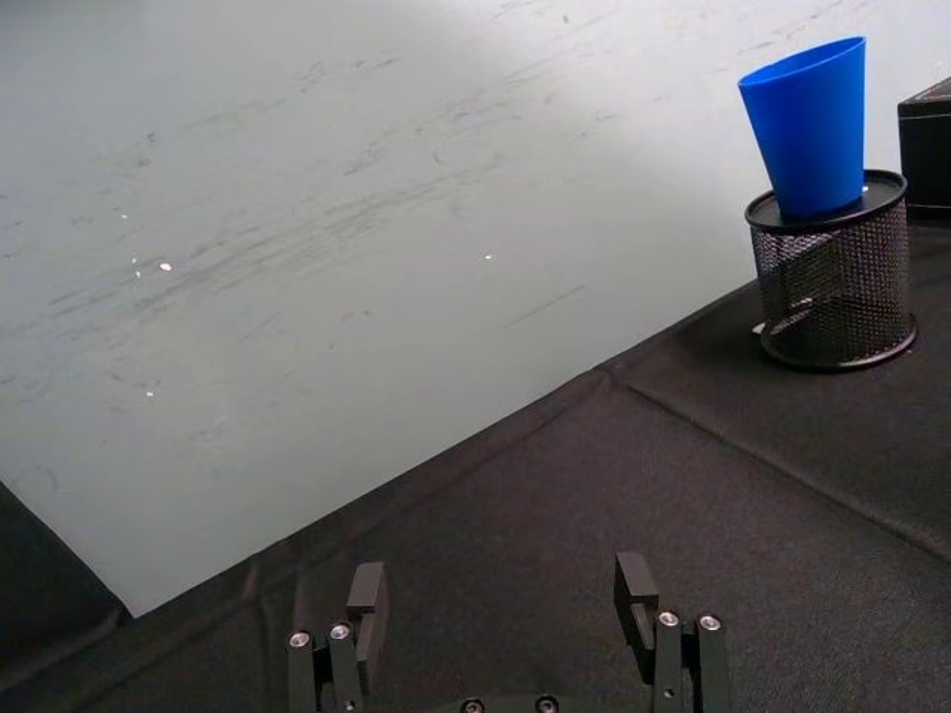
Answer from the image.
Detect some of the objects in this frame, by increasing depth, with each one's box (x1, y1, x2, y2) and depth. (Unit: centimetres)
- blue plastic cup: [739, 37, 866, 217], 30.8 cm
- black mesh pen holder: [746, 171, 917, 370], 33.8 cm

